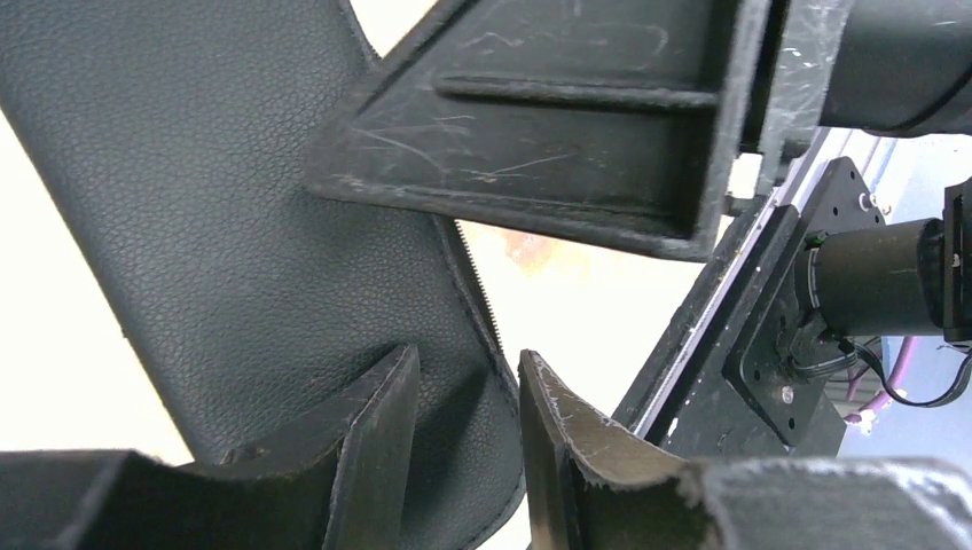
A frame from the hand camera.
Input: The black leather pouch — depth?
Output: 134 mm
